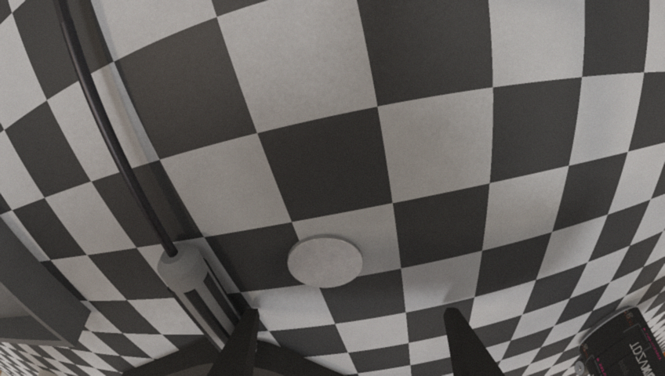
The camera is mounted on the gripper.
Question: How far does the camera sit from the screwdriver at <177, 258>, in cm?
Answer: About 8.7 centimeters

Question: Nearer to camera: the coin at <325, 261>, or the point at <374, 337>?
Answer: The coin at <325, 261>

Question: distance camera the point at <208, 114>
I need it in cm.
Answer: About 7.3 centimeters

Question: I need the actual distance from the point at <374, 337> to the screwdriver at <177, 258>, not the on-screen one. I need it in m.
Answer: About 0.091 meters

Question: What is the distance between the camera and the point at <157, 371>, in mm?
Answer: About 145 millimeters

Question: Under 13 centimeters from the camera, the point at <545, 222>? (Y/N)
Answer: Y

